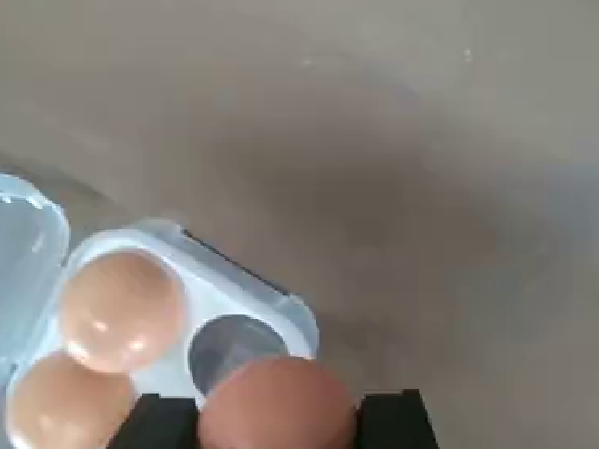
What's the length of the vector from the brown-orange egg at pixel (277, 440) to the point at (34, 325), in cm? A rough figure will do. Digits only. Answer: 16
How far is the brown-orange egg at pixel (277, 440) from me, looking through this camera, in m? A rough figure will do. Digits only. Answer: 0.12
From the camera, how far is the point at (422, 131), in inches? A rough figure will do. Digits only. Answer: 9
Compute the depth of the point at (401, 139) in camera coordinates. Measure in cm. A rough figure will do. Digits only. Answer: 24
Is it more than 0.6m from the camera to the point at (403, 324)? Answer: Nope
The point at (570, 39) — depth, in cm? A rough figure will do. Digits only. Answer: 22
